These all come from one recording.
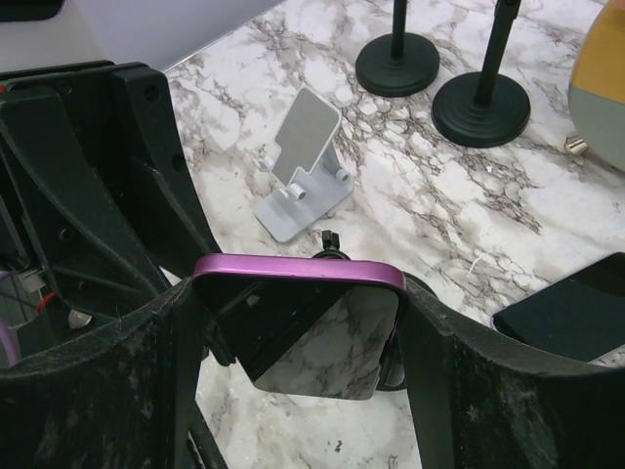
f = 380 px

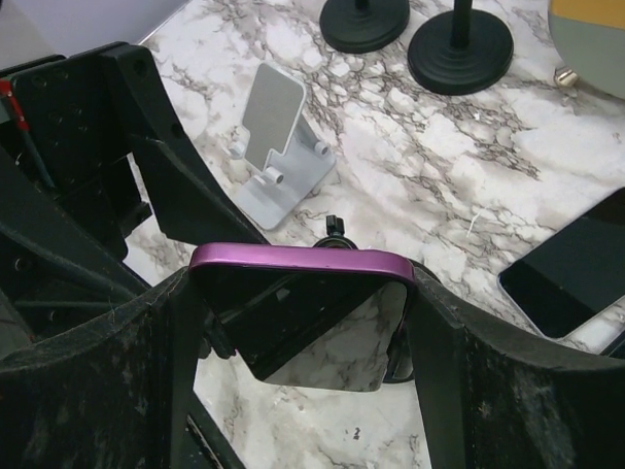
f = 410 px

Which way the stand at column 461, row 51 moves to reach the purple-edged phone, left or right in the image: left.
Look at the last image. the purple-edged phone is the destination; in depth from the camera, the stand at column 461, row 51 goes closer
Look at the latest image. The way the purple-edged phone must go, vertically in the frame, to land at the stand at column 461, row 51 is up.
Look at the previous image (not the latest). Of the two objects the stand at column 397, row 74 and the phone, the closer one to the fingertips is the phone.
